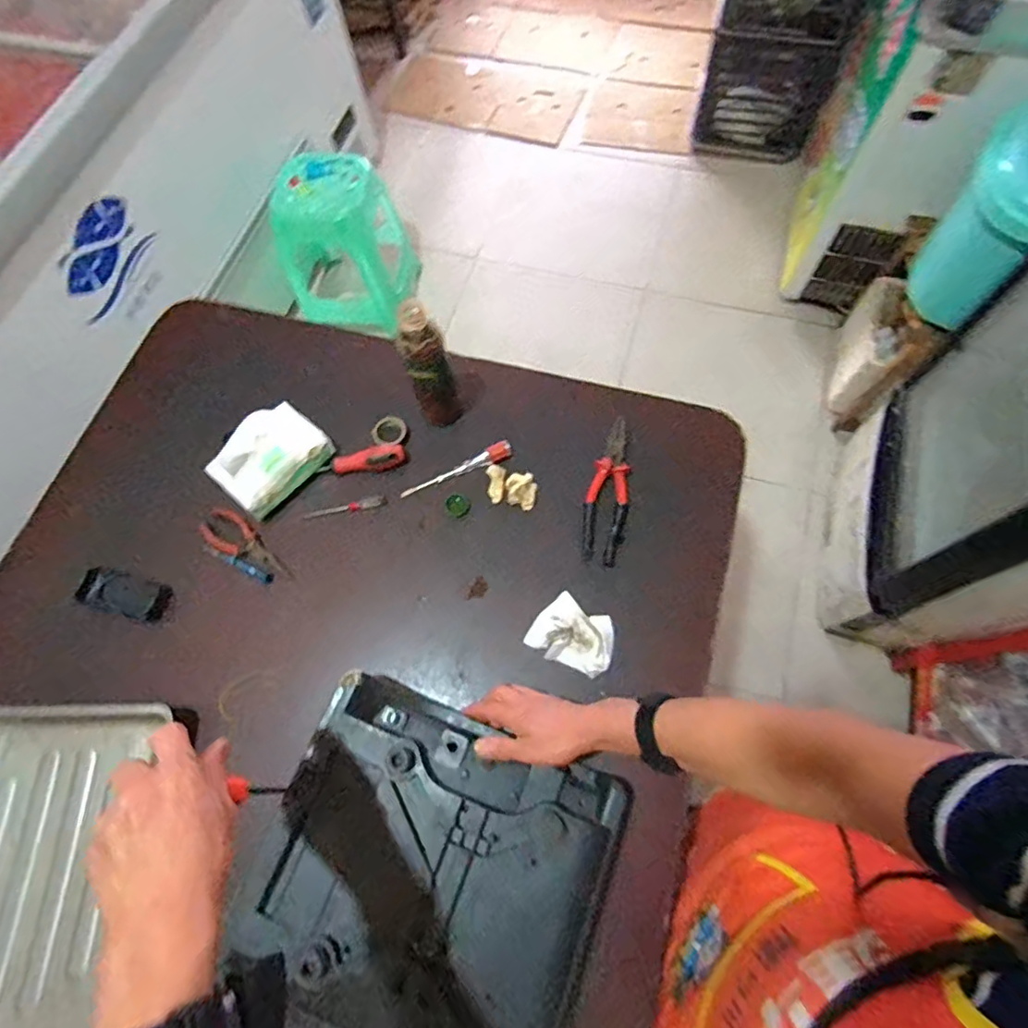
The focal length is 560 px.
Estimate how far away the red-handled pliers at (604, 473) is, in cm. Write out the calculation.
Edge pixels: (620, 417), (604, 567)
Physical span across the line of sight ≈ 20.4 cm
Span in the image = √((620 - 604)² + (567 - 417)²) = 151 px
Distance = focal length · physical span / span in the image = 560 · 20.4 / 151 = 75.7 cm
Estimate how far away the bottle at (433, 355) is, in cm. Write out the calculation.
Edge pixels: (406, 300), (448, 426)
Physical span across the line of sight ≈ 17.7 cm
Span in the image = √((448 - 406)² + (426 - 300)²) = 133 px
Distance = focal length · physical span / span in the image = 560 · 17.7 / 133 = 74.5 cm
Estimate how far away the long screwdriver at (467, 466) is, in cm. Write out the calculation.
Edge pixels: (401, 498), (511, 446)
Physical span across the line of sight ≈ 17.2 cm
Span in the image = √((511 - 401)² + (498 - 446)²) = 122 px
Distance = focal length · physical span / span in the image = 560 · 17.2 / 122 = 79.0 cm
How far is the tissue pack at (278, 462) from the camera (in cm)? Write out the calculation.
Edge pixels: (309, 418), (230, 498)
Physical span across the line of sight ≈ 15.2 cm
Span in the image = √((309 - 230)² + (498 - 418)²) = 112 px
Distance = focal length · physical span / span in the image = 560 · 15.2 / 112 = 76.0 cm
